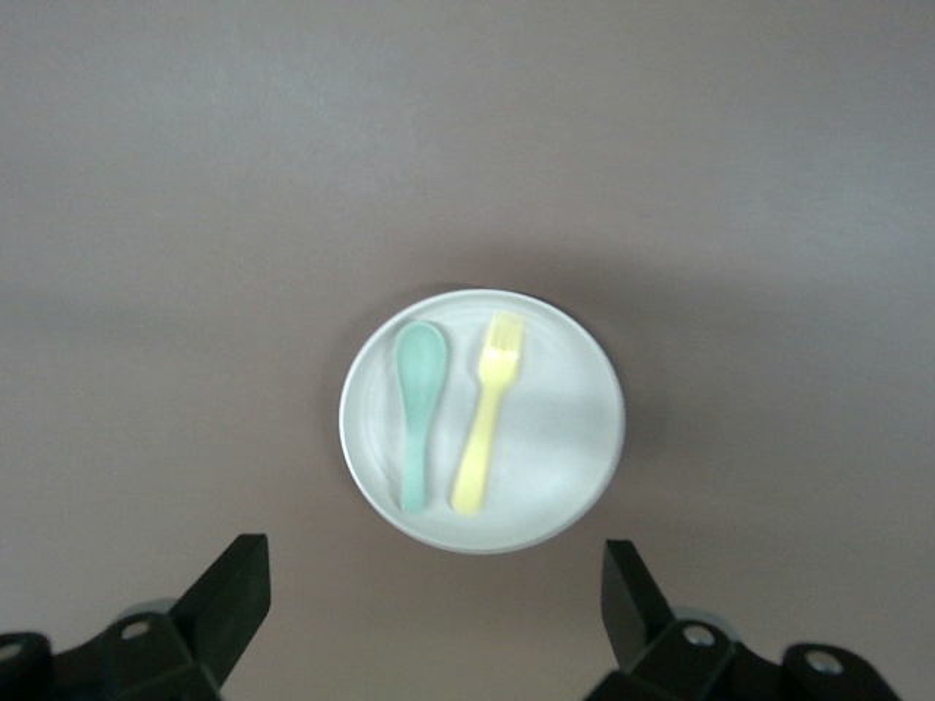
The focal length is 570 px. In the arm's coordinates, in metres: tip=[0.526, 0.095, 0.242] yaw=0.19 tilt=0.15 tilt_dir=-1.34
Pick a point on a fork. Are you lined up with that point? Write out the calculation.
Fork: at (498, 365)
Going straight down, the gripper lands at: (455, 360)
Error right in the image ≈ 0.031 m
Error up in the image ≈ -0.002 m
Image right, in the arm's axes = (cos(yaw), sin(yaw)) = (cos(0.19), sin(0.19)) = (0.982, 0.189)
Image up, in the arm's axes = (-sin(yaw), cos(yaw)) = (-0.189, 0.982)
Move = error right × image right + error up × image up = 0.031 × (0.982, 0.189) + (-0.002) × (-0.189, 0.982) = (0.031, 0.004) m
Target = tip + move = (0.526, 0.095) + (0.031, 0.004) = (0.557, 0.099) m
Length of the move = √(0.031² + 0.004²) = 0.031 m
Lined up (within 0.02 m)? 0.031 ≥ 0.02, so no
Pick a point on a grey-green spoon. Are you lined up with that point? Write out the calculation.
Grey-green spoon: at (420, 343)
Going straight down, the gripper lands at: (455, 360)
Error right in the image ≈ -0.025 m
Error up in the image ≈ 0.015 m
Image right, in the arm's axes = (cos(yaw), sin(yaw)) = (cos(0.19), sin(0.19)) = (0.982, 0.189)
Image up, in the arm's axes = (-sin(yaw), cos(yaw)) = (-0.189, 0.982)
Move = error right × image right + error up × image up = -0.025 × (0.982, 0.189) + 0.015 × (-0.189, 0.982) = (-0.027, 0.010) m
Target = tip + move = (0.526, 0.095) + (-0.027, 0.010) = (0.499, 0.105) m
Length of the move = √((-0.027)² + 0.010²) = 0.029 m
Lined up (within 0.02 m)? 0.029 ≥ 0.02, so no
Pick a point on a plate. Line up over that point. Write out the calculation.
Plate: at (560, 424)
Going straight down, the gripper lands at: (455, 360)
Error right in the image ≈ 0.077 m
Error up in the image ≈ -0.049 m
Image right, in the arm's axes = (cos(yaw), sin(yaw)) = (cos(0.19), sin(0.19)) = (0.982, 0.189)
Image up, in the arm's axes = (-sin(yaw), cos(yaw)) = (-0.189, 0.982)
Move = error right × image right + error up × image up = 0.077 × (0.982, 0.189) + (-0.049) × (-0.189, 0.982) = (0.085, -0.034) m
Target = tip + move = (0.526, 0.095) + (0.085, -0.034) = (0.611, 0.061) m
Length of the move = √(0.085² + (-0.034)²) = 0.092 m
Lined up to begin with (within 0.02 m)? 0.092 ≥ 0.02, so no
